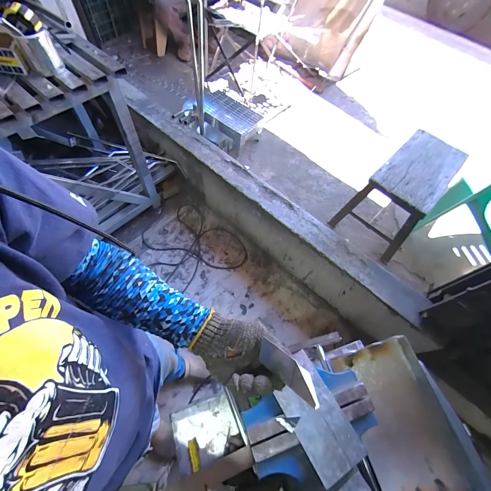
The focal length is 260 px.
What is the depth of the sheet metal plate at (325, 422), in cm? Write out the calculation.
Edges: (294, 354), (355, 468)
Real size ≈ 25.1 cm
Apparent size = √((355 − 294)² + (468 − 354)²) = 129 px
Depth = focal length × real size / apparent size = 260 × 25.1 / 129 = 50.6 cm
